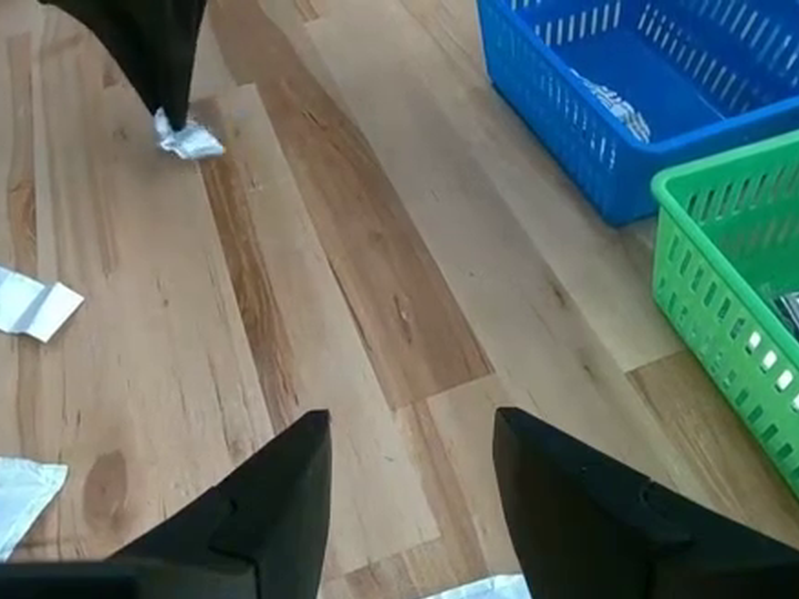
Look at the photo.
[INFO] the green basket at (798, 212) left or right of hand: right
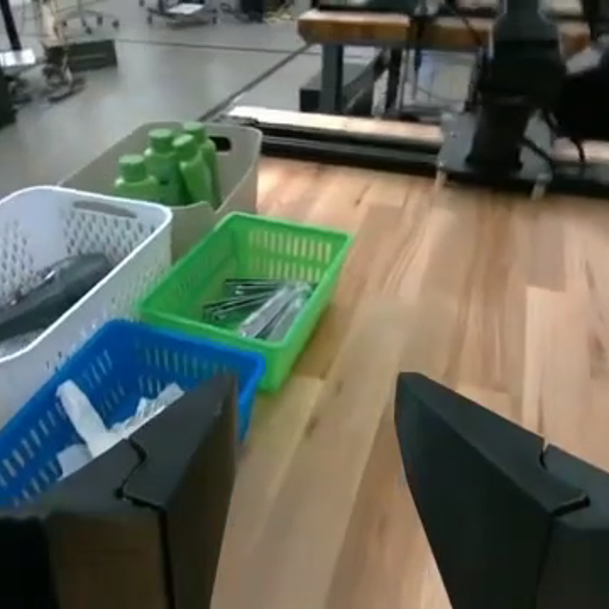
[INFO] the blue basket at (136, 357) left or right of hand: left
